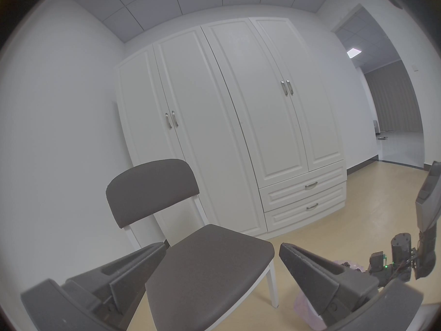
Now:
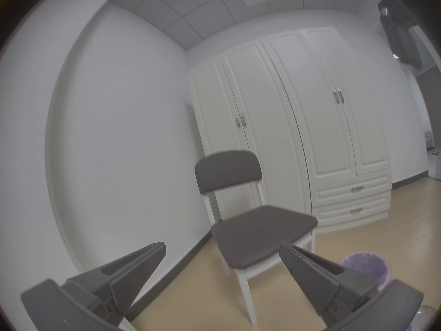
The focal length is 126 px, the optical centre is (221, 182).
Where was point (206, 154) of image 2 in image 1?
[133, 164]
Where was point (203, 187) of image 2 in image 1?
[120, 220]
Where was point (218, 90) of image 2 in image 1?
[146, 85]
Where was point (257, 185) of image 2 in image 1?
[195, 202]
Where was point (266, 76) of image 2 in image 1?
[203, 66]
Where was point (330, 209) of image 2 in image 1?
[284, 210]
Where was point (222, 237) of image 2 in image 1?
[153, 288]
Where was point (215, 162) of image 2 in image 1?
[133, 181]
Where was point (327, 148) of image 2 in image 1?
[275, 146]
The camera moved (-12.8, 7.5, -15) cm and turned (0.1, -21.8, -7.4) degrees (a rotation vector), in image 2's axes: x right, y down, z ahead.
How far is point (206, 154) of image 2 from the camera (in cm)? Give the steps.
Match in image 1: (133, 164)
Lens distortion: too large to triangulate
Estimated depth ≈ 110.5 cm
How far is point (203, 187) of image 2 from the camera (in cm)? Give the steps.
Match in image 1: (120, 220)
Lens distortion: too large to triangulate
Estimated depth ≈ 64.8 cm
